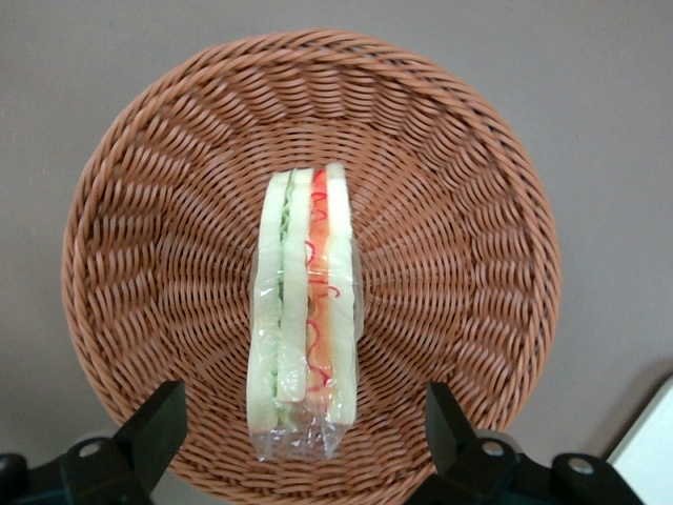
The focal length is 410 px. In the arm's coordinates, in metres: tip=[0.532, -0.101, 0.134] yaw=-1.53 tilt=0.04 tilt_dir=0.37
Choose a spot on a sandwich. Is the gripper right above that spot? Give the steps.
Sandwich: at (304, 315)
Where the gripper would land: (311, 373)
Offset right in the picture ~ -0.004 m
Offset up in the picture ~ 0.021 m
Picture right, in the arm's axes = (cos(yaw), sin(yaw)) = (cos(-1.53), sin(-1.53)) = (0.041, -0.999)
Picture up, in the arm's axes = (-sin(yaw), cos(yaw)) = (0.999, 0.041)
Move = offset right * picture right + offset up * picture up = -0.004 * (0.041, -0.999) + 0.021 * (0.999, 0.041) = (0.021, 0.005) m
Goal = tip + move = (0.532, -0.101) + (0.021, 0.005) = (0.553, -0.096) m
Length of the move = sqrt(0.021**2 + 0.005**2) = 0.022 m
Lined up (within 0.02 m)? 0.022 >= 0.02, so no
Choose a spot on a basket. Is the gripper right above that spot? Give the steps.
Basket: at (126, 189)
Where the gripper would land: (311, 373)
Offset right in the picture ~ -0.117 m
Offset up in the picture ~ 0.084 m
Picture right, in the arm's axes = (cos(yaw), sin(yaw)) = (cos(-1.53), sin(-1.53)) = (0.041, -0.999)
Picture up, in the arm's axes = (-sin(yaw), cos(yaw)) = (0.999, 0.041)
Move = offset right * picture right + offset up * picture up = -0.117 * (0.041, -0.999) + 0.084 * (0.999, 0.041) = (0.079, 0.120) m
Goal = tip + move = (0.532, -0.101) + (0.079, 0.120) = (0.611, 0.019) m
Length of the move = sqrt(0.079**2 + 0.120**2) = 0.144 m
Lined up (within 0.02 m)? 0.144 >= 0.02, so no
